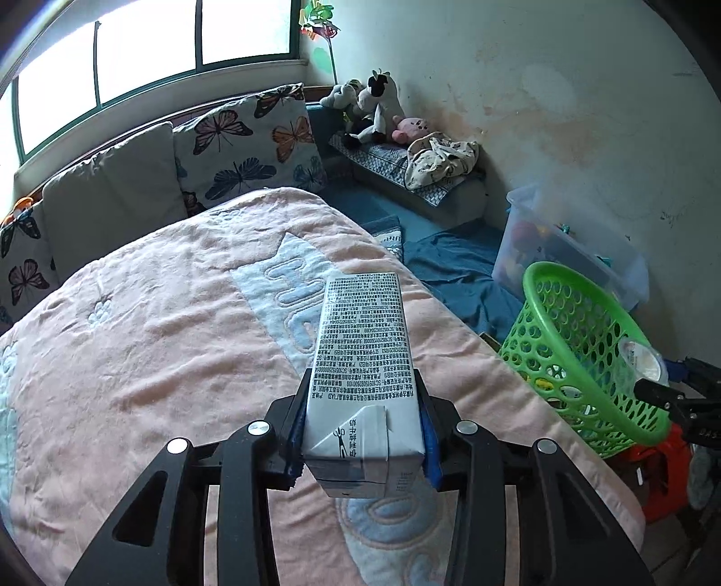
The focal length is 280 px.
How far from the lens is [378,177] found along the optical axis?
1.033 metres

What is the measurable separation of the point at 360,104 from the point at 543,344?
3.848 feet

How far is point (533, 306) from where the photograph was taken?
8.30 inches

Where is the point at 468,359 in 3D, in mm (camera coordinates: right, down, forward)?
(86, 41, 205)

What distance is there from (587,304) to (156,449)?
52.4 cm

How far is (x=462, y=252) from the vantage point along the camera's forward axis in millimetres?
803

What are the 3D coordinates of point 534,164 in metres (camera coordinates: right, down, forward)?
(0.582, -0.473, 0.697)

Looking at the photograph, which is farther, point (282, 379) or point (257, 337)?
point (257, 337)

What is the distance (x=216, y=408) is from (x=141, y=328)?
0.126 m

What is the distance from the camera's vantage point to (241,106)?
2.419 feet

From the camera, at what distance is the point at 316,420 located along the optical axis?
89 mm

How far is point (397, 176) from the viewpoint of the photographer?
0.937m

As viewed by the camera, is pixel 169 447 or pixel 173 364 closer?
pixel 169 447

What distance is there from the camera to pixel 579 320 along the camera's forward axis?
0.324m

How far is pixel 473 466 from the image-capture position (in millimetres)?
61

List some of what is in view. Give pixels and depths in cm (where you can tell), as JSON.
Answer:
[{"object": "tall white paper drink carton", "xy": [363, 361], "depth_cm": 10.8}, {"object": "bright green perforated plastic basket", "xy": [581, 356]}]

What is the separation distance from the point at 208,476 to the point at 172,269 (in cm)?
27.9

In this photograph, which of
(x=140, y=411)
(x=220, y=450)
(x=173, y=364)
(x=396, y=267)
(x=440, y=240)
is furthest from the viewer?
(x=440, y=240)
